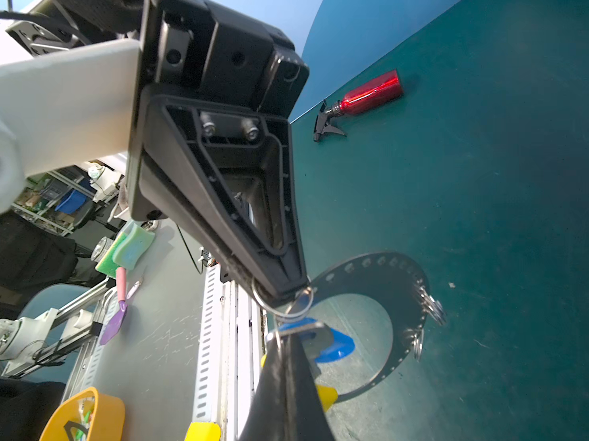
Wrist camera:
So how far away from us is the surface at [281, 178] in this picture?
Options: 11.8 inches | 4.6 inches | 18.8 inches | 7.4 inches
4.6 inches
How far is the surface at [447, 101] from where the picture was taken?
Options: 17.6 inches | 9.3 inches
17.6 inches
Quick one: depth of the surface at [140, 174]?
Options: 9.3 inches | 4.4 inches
4.4 inches
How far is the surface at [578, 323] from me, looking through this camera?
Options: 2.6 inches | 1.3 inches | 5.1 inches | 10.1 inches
10.1 inches
